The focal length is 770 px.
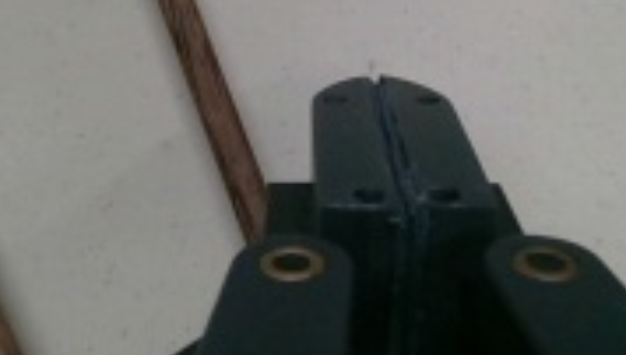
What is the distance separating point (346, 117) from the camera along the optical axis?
92mm

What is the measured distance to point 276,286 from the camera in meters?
0.068

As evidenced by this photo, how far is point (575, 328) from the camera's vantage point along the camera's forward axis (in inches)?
2.50

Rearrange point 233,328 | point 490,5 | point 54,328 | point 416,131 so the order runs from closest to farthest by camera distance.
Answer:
point 233,328 → point 416,131 → point 54,328 → point 490,5

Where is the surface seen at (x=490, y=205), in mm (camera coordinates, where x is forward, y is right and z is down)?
(77, 18, 3)

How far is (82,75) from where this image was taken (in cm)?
12.8

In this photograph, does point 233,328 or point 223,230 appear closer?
point 233,328

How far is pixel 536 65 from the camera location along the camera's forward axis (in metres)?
0.131

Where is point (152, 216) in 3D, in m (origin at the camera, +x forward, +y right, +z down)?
(0.120, -0.025, 0.006)

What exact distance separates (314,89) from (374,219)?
55 millimetres

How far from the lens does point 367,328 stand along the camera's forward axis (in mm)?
81

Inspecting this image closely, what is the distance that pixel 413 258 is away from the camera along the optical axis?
78 mm

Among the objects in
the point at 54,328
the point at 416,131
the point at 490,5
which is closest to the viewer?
the point at 416,131

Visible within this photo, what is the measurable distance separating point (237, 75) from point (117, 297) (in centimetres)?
4.1

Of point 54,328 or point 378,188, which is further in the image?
point 54,328

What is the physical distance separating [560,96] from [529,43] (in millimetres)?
11

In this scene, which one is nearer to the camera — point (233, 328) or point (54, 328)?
point (233, 328)

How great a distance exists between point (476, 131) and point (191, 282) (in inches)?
2.04

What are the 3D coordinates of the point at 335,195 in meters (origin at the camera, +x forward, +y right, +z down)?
(0.079, 0.002, 0.002)

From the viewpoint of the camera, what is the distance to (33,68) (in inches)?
5.07

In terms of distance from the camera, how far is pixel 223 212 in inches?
4.74

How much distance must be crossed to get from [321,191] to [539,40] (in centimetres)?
7.1
